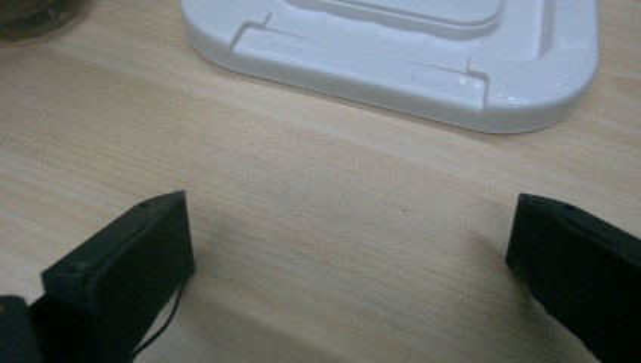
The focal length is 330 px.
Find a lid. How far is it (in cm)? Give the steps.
Pixel: (393, 58)
Endpoints: (222, 66), (596, 66)
Span in the image = 596 - 222 = 374 px
Actual span ≈ 13.8 cm
Depth = focal length · actual span / span in the image = 330 · 13.8 / 374 = 12.2 cm
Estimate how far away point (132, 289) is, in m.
0.060
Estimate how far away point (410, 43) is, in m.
0.129
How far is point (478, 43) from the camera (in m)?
0.129
